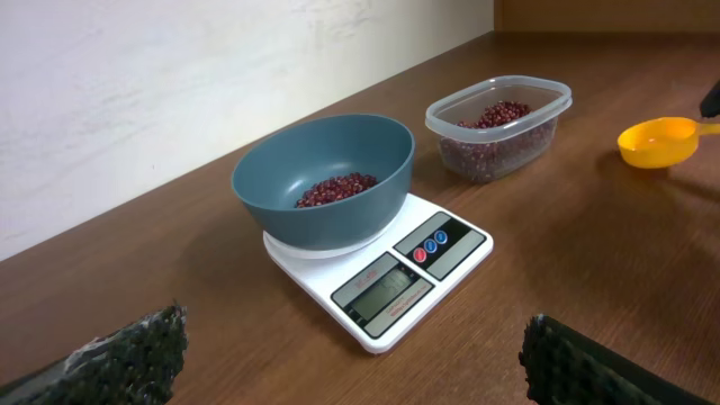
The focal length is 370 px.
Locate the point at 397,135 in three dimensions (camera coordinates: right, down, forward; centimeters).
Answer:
(3.6, -6.6, 35.8)

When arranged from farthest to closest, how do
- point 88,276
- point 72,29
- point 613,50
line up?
point 613,50 > point 72,29 > point 88,276

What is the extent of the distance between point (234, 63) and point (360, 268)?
1.479 ft

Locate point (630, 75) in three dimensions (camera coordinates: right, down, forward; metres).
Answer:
(0.443, -0.209, 0.593)

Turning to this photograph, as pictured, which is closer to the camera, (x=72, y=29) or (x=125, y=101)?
(x=72, y=29)

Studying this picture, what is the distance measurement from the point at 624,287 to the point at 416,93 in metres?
0.516

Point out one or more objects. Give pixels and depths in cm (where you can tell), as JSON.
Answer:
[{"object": "yellow scoop", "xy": [659, 140], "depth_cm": 38.3}, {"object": "white scale", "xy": [406, 264], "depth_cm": 31.6}, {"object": "teal bowl", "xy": [326, 214], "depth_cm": 27.1}, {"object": "clear plastic container", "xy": [529, 92]}]

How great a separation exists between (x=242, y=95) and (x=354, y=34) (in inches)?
10.39

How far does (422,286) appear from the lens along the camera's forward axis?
11.75 inches

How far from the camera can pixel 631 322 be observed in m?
0.258

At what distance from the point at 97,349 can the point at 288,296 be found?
0.276m

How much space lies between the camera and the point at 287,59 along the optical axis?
0.655 meters

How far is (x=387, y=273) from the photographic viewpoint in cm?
31.2

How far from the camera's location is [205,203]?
1.688 feet

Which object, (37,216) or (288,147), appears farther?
(37,216)

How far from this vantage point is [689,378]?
223 millimetres

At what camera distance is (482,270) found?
1.055 feet

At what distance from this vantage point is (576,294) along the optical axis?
0.284m
